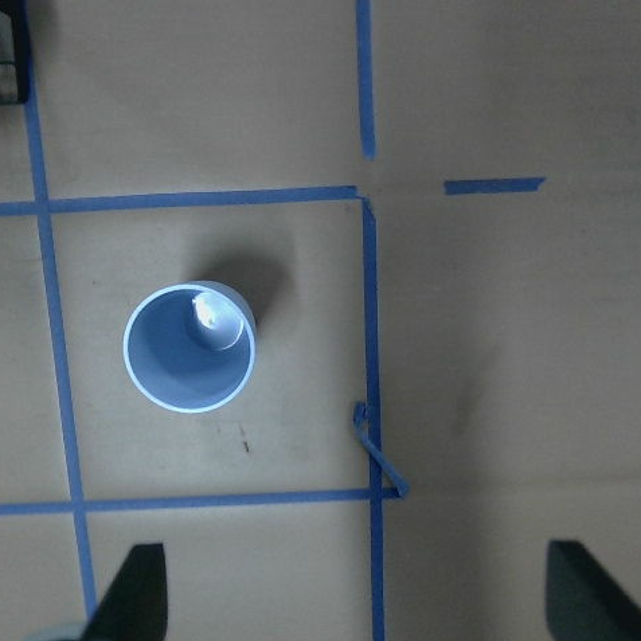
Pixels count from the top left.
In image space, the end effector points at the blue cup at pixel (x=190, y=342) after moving up.
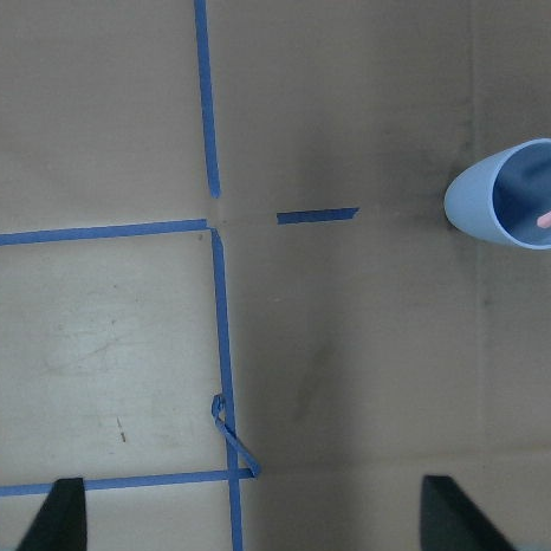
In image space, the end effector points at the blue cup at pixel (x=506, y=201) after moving up.
